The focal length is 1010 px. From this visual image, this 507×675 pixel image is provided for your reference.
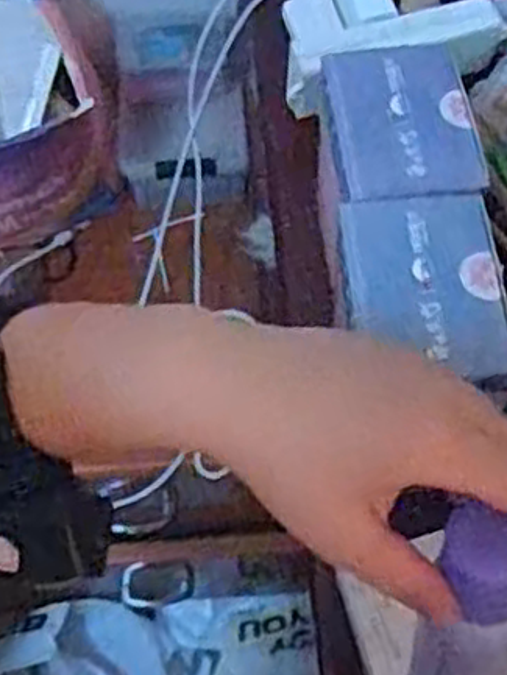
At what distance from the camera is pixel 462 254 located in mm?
534

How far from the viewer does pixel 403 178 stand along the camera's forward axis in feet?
1.817

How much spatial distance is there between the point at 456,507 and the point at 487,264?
8.76 inches

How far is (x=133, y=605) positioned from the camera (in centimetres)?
118.7

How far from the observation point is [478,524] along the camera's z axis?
0.337m

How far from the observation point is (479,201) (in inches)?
21.90

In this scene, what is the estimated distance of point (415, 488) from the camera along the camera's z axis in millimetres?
340

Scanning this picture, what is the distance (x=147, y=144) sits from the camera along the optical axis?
1.004 m

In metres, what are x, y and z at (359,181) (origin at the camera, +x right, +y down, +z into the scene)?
(0.059, -0.087, 0.554)

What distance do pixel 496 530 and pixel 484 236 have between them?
240mm

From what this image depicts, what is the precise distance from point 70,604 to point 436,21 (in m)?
0.763

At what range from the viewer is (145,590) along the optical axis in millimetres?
1227

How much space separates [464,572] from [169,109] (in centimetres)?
72.7

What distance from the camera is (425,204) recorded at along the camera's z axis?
548mm

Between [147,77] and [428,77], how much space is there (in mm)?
472

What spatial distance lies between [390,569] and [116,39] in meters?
0.845

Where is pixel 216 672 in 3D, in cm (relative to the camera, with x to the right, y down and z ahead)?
(-4.0, 39.6, 127.8)

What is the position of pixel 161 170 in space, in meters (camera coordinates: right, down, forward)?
(-0.088, -0.161, 0.975)
